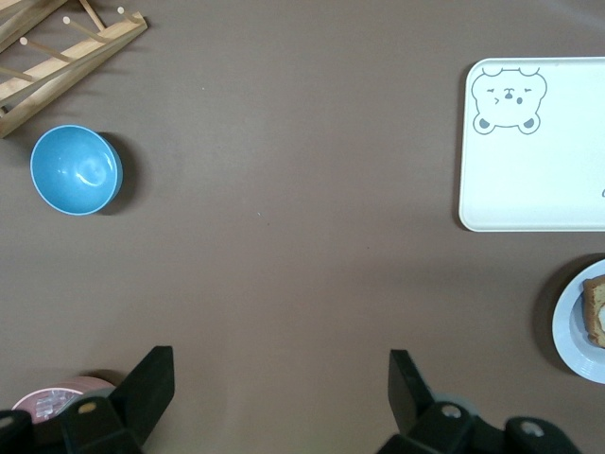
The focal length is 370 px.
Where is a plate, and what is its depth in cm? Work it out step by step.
Position in the image: (584, 358)
Edges: (578, 273), (578, 375)
Size in pixels = 375 - 273 = 102 px
Physical size ≈ 17.1 cm
Depth = focal length · physical size / size in pixels = 370 · 17.1 / 102 = 62.0 cm
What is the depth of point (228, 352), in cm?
64.3
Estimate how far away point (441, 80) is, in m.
0.566
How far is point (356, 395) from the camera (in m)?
0.649
